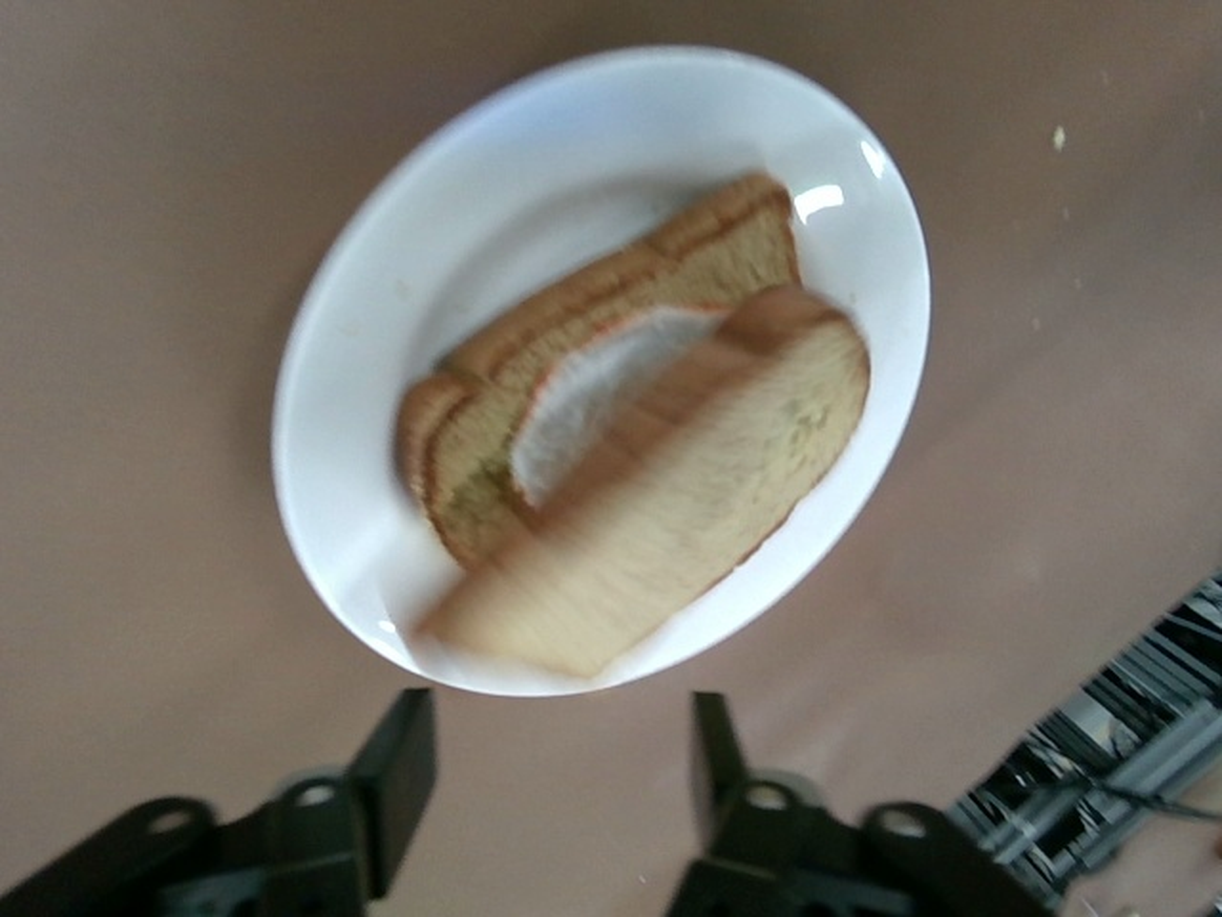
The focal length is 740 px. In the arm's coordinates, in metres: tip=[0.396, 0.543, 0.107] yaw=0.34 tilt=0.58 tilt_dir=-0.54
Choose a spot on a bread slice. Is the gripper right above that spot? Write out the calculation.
Bread slice: at (659, 518)
Spot straight below the gripper: (499, 582)
Error right in the image ≈ 0.042 m
Error up in the image ≈ 0.019 m
Image right, in the arm's axes = (cos(yaw), sin(yaw)) = (cos(0.34), sin(0.34)) = (0.943, 0.333)
Image up, in the arm's axes = (-sin(yaw), cos(yaw)) = (-0.333, 0.943)
Move = error right × image right + error up × image up = 0.042 × (0.943, 0.333) + 0.019 × (-0.333, 0.943) = (0.033, 0.032) m
New position = tip + move = (0.396, 0.543) + (0.033, 0.032) = (0.429, 0.575) m
Distance to move = √(0.033² + 0.032²) = 0.046 m
Lined up (within 0.02 m)? 0.046 ≥ 0.02, so no
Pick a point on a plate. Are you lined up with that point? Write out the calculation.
Plate: at (384, 325)
Spot straight below the gripper: (499, 582)
Error right in the image ≈ -0.015 m
Error up in the image ≈ 0.064 m
Image right, in the arm's axes = (cos(yaw), sin(yaw)) = (cos(0.34), sin(0.34)) = (0.943, 0.333)
Image up, in the arm's axes = (-sin(yaw), cos(yaw)) = (-0.333, 0.943)
Move = error right × image right + error up × image up = -0.015 × (0.943, 0.333) + 0.064 × (-0.333, 0.943) = (-0.035, 0.055) m
New position = tip + move = (0.396, 0.543) + (-0.035, 0.055) = (0.361, 0.598) m
Distance to move = √((-0.035)² + 0.055²) = 0.065 m
Lined up (within 0.02 m)? 0.065 ≥ 0.02, so no
